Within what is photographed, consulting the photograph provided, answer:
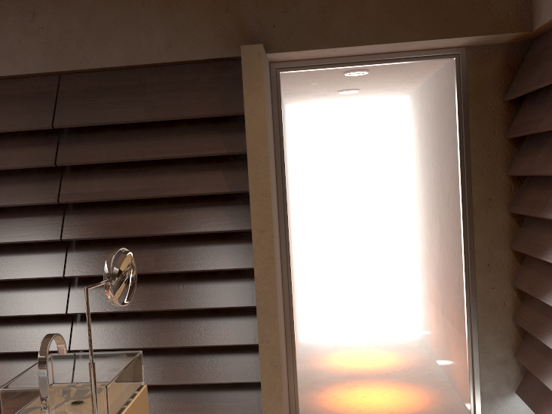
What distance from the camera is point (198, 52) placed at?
332 centimetres

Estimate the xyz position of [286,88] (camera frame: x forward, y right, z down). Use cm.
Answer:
(359, 5, -63)

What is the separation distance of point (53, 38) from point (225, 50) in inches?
34.9

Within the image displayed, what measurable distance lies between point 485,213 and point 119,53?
6.70ft

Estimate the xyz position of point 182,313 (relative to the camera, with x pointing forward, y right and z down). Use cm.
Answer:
(339, -48, 54)

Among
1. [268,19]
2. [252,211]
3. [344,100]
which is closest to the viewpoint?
[252,211]

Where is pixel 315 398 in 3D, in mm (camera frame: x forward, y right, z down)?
(3648, 215, 1045)

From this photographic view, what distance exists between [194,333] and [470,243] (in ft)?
4.92

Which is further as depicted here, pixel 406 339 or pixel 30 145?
pixel 406 339

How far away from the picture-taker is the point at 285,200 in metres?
3.60

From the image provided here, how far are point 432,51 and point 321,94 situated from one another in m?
0.60

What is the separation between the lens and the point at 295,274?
3625 millimetres

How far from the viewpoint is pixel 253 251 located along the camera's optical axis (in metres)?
3.10

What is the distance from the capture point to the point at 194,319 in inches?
133

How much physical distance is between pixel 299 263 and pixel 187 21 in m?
1.38

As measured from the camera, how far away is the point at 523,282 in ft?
11.0

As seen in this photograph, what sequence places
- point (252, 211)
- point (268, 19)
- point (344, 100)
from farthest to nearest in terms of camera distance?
point (344, 100)
point (268, 19)
point (252, 211)

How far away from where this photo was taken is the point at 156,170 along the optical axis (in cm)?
335

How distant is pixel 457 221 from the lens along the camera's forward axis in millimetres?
3564

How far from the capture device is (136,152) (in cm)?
330

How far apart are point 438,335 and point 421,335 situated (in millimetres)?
86

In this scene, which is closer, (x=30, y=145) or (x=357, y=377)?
(x=30, y=145)

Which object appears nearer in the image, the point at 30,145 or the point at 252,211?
the point at 252,211
